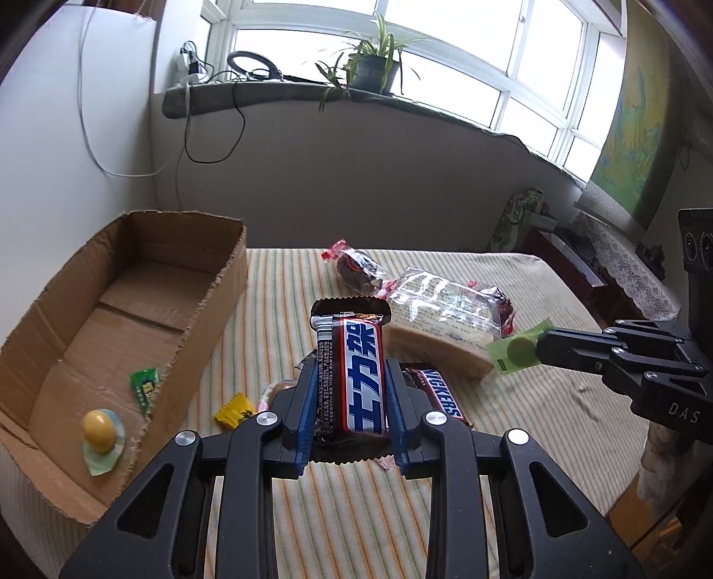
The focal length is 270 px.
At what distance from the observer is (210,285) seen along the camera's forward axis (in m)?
0.244

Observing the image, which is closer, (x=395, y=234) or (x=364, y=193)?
(x=364, y=193)

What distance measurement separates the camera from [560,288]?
1.259ft

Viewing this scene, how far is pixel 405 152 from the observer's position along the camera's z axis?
0.638 m

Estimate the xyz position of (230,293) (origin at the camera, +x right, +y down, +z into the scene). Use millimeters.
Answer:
(-98, -2, 208)

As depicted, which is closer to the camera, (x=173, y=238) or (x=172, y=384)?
(x=172, y=384)

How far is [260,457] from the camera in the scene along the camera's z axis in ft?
0.205

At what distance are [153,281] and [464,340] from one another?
305mm

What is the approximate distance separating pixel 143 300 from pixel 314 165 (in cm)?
52.7

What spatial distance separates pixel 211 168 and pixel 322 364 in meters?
0.632

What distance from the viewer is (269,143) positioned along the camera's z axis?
1.793 ft

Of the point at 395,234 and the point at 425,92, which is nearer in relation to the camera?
the point at 395,234

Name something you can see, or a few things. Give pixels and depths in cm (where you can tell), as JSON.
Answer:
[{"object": "yellow candy", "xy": [234, 410], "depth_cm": 16.6}, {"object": "yellow jelly cup", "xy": [100, 430]}, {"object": "red-tied snack bag", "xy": [357, 267], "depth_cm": 27.2}, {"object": "large bread pack", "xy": [446, 316], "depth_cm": 22.6}, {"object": "green packet", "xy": [145, 388], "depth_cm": 15.0}, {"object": "plant", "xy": [374, 67], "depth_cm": 48.1}]

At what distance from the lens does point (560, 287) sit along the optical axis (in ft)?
1.268

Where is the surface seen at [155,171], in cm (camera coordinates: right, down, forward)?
(-48.7, -30.9, 49.8)

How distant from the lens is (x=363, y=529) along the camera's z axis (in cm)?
12.3

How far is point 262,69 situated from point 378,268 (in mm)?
1179

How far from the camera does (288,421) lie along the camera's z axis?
0.255 ft
